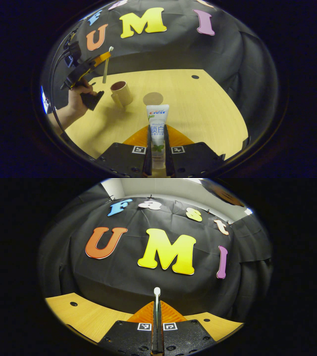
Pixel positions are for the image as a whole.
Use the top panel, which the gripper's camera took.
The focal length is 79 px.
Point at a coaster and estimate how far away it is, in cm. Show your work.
Position in the image: (153, 98)
Edge pixels: (143, 98), (163, 98)
Size in the image = 163 - 143 = 20 px
Real size ≈ 9.5 cm
Distance from the camera = focal length * real size / size in the image = 79 * 9.5 / 20 = 37.5 cm
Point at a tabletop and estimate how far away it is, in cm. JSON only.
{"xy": [198, 111], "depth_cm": 28.7}
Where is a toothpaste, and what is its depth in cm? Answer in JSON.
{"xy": [157, 123], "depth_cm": 13.6}
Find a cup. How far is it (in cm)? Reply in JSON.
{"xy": [121, 93], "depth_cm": 29.2}
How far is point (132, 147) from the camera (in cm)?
6.3
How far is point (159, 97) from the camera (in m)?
0.368
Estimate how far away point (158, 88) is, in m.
0.423
